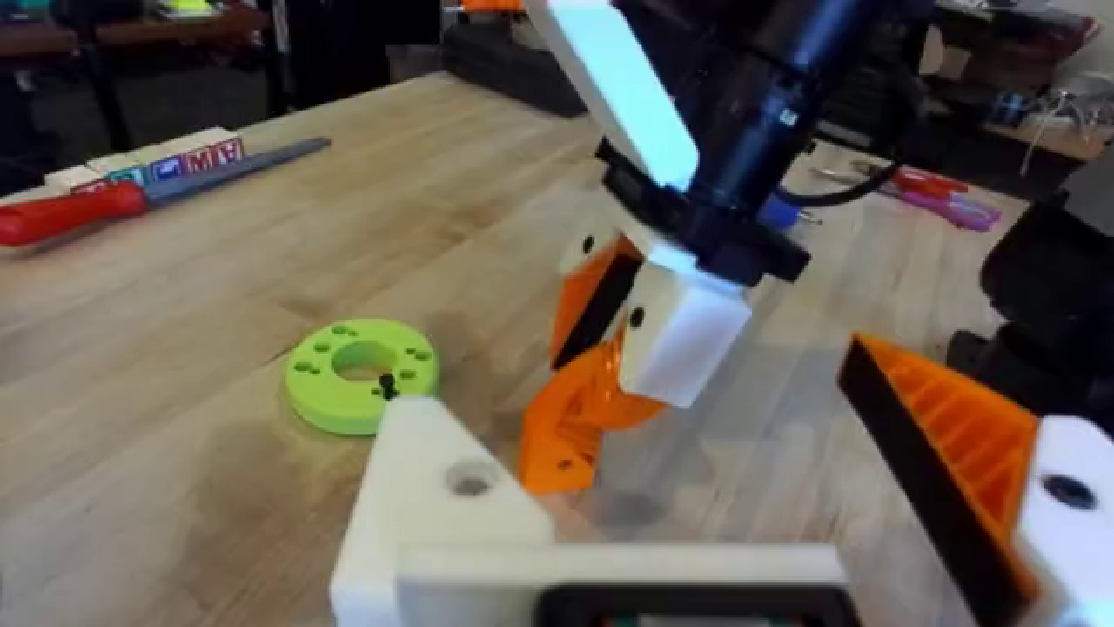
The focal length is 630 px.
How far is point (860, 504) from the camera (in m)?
0.367
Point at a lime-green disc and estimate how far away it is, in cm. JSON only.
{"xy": [357, 350], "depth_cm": 39.9}
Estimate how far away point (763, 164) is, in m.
0.258
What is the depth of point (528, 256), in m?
0.539
